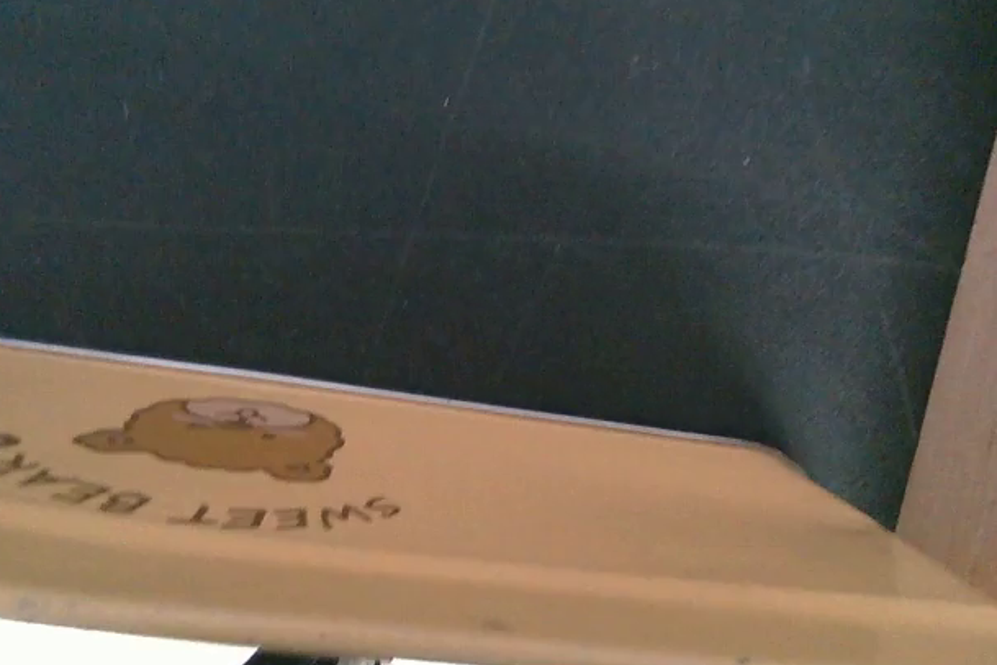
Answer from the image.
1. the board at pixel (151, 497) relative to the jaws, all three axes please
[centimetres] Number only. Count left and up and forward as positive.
2.4, 4.2, -3.4
